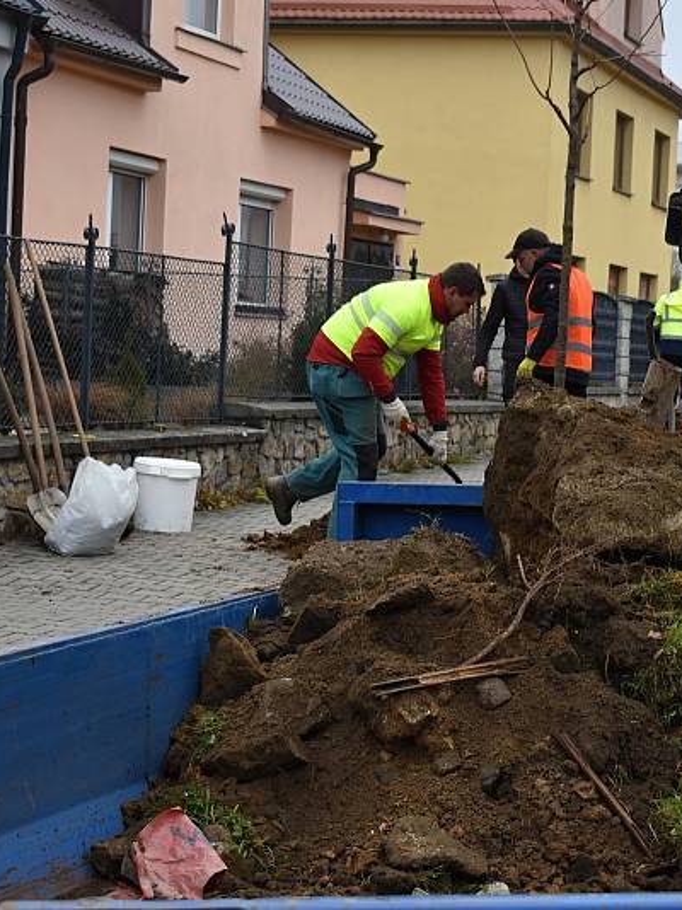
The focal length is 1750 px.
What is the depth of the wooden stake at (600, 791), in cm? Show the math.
Edge pixels: (559, 732), (651, 853)
Real size ≈ 31.0 cm
Size in the image = √((651 − 559)² + (853 − 732)²) = 152 px
Distance = focal length × real size ÷ size in the image = 1750 × 31.0 ÷ 152 = 356.9 cm
